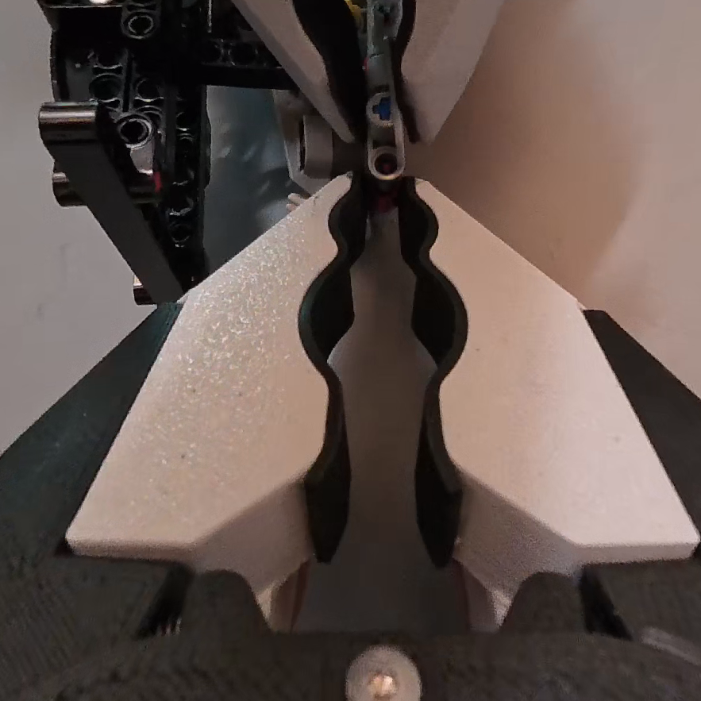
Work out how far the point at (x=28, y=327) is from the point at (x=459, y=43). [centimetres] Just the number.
14.0

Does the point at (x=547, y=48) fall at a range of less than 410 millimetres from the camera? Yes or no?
Yes.

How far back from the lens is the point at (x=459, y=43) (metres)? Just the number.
0.103

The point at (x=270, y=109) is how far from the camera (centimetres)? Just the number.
18.4

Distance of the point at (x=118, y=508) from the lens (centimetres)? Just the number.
7.2

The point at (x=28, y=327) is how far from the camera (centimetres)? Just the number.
18.1

